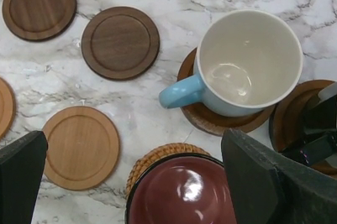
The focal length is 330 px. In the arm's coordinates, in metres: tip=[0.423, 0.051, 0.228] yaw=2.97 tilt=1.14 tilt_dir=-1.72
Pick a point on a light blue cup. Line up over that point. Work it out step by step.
Light blue cup: at (248, 64)
Going straight down, the gripper lands at: (148, 162)
Offset right in the image ≈ 0.106 m
Offset up in the image ≈ 0.097 m
Image right, in the arm's axes = (cos(yaw), sin(yaw)) = (cos(2.97), sin(2.97)) = (-0.985, 0.171)
Image up, in the arm's axes = (-sin(yaw), cos(yaw)) = (-0.171, -0.985)
Move = offset right × image right + offset up × image up = 0.106 × (-0.985, 0.171) + 0.097 × (-0.171, -0.985) = (-0.121, -0.077) m
Goal = tip + move = (0.423, 0.051) + (-0.121, -0.077) = (0.302, -0.026) m
Length of the move = √((-0.121)² + (-0.077)²) = 0.143 m
Lined up before the move (within 0.02 m)? 0.143 ≥ 0.02, so no
